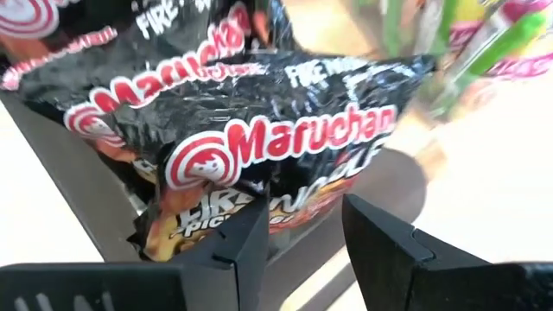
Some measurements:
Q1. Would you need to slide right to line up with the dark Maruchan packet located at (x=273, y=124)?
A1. no

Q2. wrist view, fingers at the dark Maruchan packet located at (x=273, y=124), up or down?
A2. Aiming the end effector at the dark Maruchan packet located at (x=273, y=124) requires, in the camera image, a move up.

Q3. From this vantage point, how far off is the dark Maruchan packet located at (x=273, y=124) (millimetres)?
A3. Relative to the camera, the dark Maruchan packet located at (x=273, y=124) sits at a depth of 83 mm.

